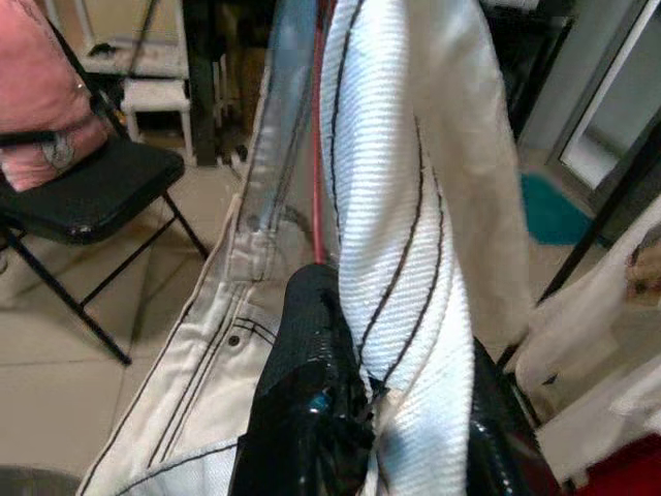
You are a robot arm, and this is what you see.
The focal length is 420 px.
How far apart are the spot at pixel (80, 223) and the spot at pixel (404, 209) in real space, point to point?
Estimated: 90.3 cm.
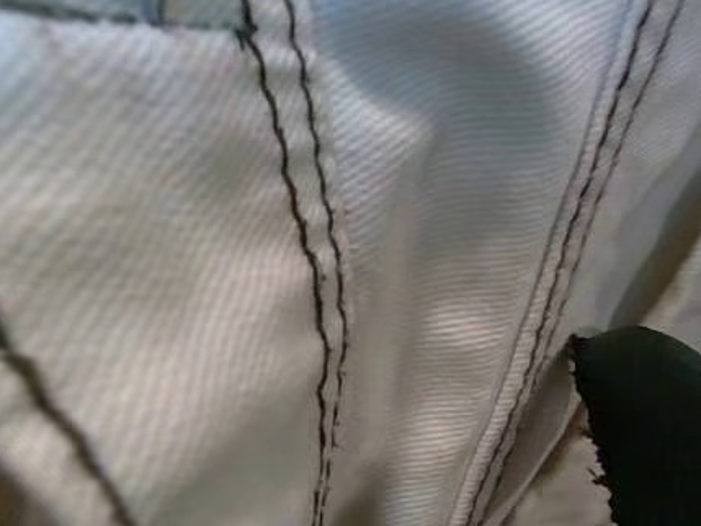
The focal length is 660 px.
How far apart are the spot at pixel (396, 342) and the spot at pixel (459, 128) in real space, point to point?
Estimated: 2.7 cm.
